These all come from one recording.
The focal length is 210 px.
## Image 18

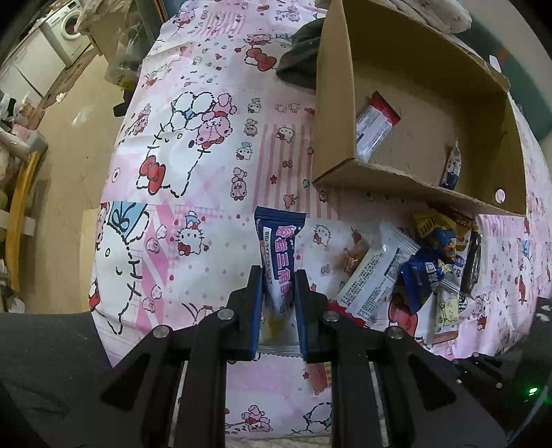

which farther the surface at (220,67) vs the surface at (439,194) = surface at (220,67)
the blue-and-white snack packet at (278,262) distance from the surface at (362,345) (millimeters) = 60
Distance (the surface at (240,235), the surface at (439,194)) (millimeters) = 166
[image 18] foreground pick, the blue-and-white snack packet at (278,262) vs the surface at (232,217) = blue-and-white snack packet at (278,262)
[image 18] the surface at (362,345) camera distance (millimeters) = 58
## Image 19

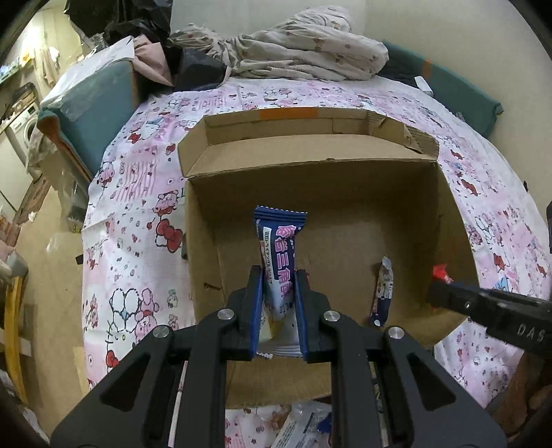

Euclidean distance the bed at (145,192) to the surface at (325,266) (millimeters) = 323
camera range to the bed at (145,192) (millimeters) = 326
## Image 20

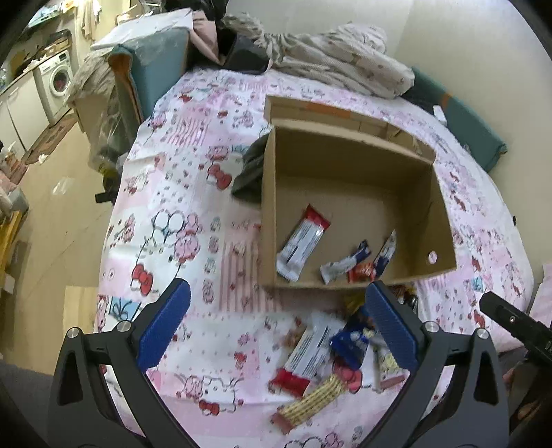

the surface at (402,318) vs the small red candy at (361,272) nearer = surface at (402,318)
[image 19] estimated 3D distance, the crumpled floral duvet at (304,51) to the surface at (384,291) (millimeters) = 895
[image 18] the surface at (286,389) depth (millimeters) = 143
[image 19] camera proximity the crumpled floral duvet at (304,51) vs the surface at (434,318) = surface at (434,318)
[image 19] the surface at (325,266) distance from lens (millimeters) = 242
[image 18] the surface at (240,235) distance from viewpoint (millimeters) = 178
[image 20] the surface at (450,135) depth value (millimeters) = 782
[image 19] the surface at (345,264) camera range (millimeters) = 245
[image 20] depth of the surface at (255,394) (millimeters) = 179
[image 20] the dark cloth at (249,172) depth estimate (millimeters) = 327
